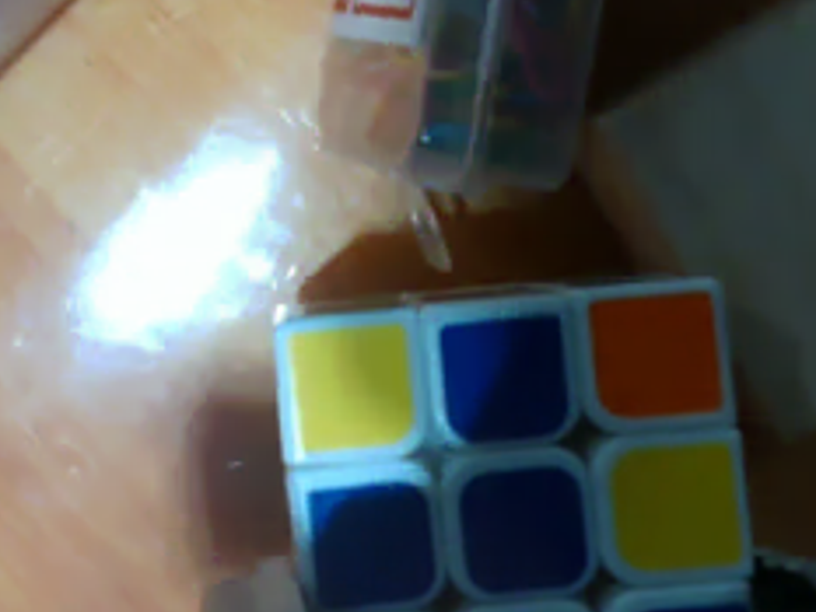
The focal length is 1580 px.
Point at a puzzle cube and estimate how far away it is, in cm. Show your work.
Location: (513, 512)
Edge pixels: (442, 531), (589, 516)
Span in the image = sqrt((589 - 442)**2 + (531 - 516)**2) = 148 px
True span ~ 1.5 cm
Distance from the camera = focal length * true span / span in the image = 1580 * 1.5 / 148 = 16.0 cm
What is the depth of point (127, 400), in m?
0.268
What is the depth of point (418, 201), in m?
0.262
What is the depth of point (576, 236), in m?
0.260
